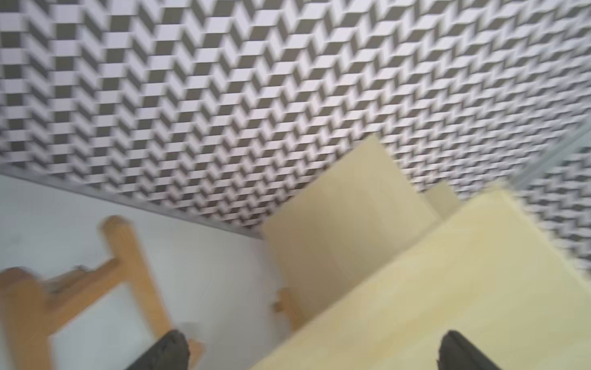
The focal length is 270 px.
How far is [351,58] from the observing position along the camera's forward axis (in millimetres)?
438

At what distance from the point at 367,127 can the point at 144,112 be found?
0.393 metres

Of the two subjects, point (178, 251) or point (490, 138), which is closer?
point (178, 251)

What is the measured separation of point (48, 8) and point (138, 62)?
10.2 centimetres

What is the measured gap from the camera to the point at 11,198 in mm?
424

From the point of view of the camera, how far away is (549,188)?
2.412ft

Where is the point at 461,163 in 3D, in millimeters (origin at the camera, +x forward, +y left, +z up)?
(691, -406, 47)

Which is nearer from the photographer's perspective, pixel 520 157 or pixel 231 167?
pixel 231 167

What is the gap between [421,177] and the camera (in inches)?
27.30

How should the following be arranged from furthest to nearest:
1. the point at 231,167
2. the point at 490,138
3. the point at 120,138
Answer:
the point at 490,138 → the point at 231,167 → the point at 120,138

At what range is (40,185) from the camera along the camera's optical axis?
0.466 metres

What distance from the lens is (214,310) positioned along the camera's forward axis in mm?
497

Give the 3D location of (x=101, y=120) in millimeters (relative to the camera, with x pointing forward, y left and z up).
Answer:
(422, 306, 94)

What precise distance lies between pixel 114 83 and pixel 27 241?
265 millimetres

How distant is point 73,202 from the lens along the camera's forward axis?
48.1cm

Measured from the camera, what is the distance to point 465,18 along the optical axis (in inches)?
17.27

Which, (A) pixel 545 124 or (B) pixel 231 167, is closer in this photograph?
(B) pixel 231 167

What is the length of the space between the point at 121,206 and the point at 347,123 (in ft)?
1.554

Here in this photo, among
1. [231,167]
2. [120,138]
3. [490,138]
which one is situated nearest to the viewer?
[120,138]

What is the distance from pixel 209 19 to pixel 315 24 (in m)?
0.145

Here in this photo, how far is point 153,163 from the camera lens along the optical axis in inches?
19.14

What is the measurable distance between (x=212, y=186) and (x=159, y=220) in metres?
0.137

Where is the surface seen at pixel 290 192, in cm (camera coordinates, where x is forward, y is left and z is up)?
(60.4, 1.2, -1.8)
